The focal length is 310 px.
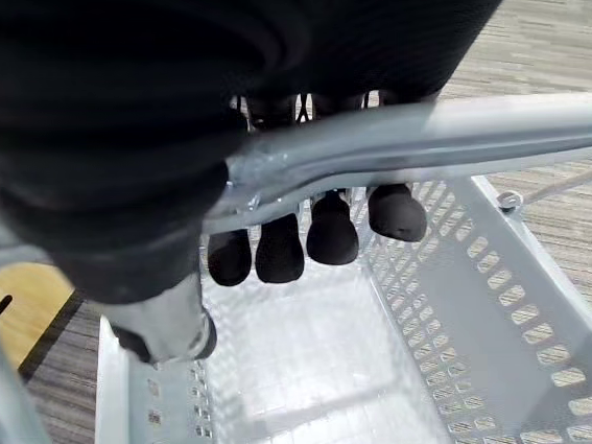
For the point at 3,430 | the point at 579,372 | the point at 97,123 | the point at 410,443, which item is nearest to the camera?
the point at 97,123

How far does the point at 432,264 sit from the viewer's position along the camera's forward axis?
275 mm

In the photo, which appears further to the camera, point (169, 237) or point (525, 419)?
point (525, 419)

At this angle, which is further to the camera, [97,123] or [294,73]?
[294,73]

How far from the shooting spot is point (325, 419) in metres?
0.292

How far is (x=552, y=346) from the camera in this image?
187 mm

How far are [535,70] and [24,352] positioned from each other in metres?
1.585

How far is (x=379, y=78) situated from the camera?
0.081 metres

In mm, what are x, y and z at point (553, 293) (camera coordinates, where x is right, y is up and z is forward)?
(145, -40, 182)

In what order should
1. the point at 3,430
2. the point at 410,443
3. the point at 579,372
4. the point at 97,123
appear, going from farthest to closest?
the point at 410,443 → the point at 579,372 → the point at 3,430 → the point at 97,123

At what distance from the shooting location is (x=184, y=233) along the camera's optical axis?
2.39 inches

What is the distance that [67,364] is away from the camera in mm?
665

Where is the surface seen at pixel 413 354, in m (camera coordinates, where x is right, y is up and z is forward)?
(0.121, -0.136, 0.325)

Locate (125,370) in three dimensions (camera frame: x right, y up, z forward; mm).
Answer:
(-86, -75, 153)

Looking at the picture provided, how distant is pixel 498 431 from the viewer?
24.0 cm

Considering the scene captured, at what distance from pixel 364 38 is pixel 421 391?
33.6 centimetres

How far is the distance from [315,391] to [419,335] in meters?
0.116

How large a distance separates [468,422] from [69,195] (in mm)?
329

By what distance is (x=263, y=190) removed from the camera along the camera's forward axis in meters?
0.083

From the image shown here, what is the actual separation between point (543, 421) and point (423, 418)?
0.377 feet

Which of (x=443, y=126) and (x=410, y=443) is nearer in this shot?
(x=443, y=126)

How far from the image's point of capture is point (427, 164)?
0.291ft

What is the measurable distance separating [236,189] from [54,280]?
83.2 centimetres
